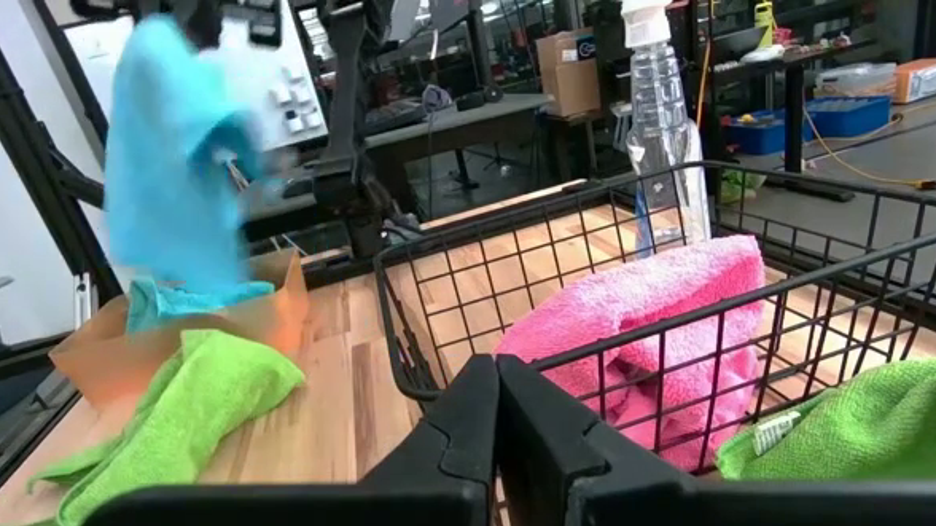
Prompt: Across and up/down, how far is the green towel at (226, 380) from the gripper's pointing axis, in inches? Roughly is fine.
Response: Left 8 in and down 6 in

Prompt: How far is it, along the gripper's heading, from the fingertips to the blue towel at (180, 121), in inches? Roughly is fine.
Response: ~13 in

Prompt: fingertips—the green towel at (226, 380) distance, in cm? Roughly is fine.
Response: ~37 cm

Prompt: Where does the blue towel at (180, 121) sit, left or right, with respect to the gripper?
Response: Left

